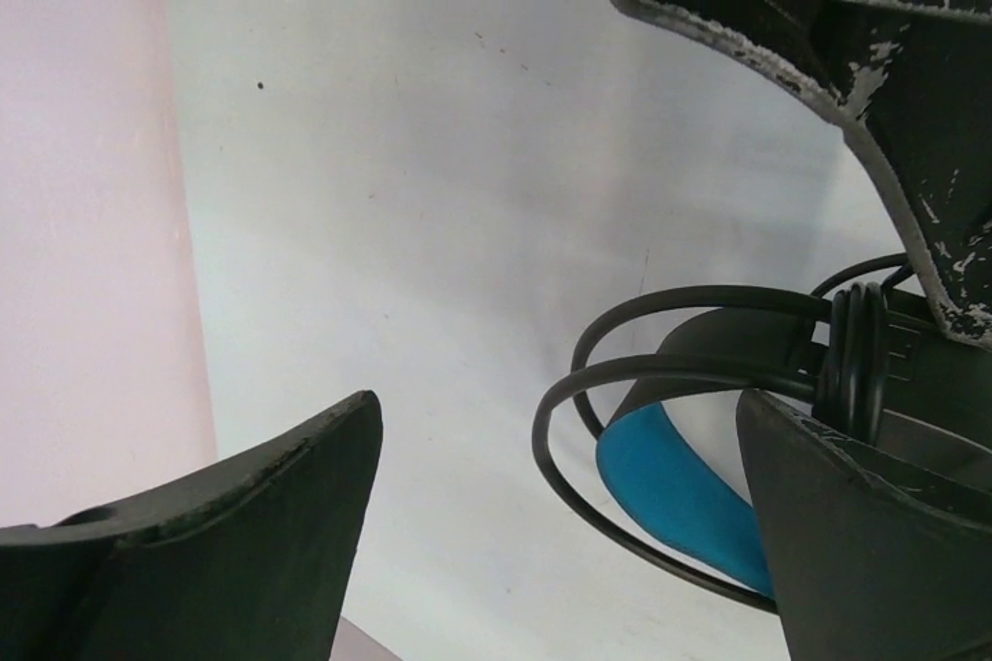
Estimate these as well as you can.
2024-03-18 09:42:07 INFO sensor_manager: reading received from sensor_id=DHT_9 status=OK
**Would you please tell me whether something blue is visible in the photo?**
Yes, there is a blue area visible in the lower right part of the photo.

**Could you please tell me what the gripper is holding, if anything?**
The gripper does not appear to be holding anything, as its fingers are apart.

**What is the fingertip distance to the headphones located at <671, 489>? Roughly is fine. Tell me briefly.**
The headphones located at <671, 489> is 5 in away.

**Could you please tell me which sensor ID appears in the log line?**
DHT_9

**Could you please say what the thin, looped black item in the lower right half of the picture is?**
A coiled black cable

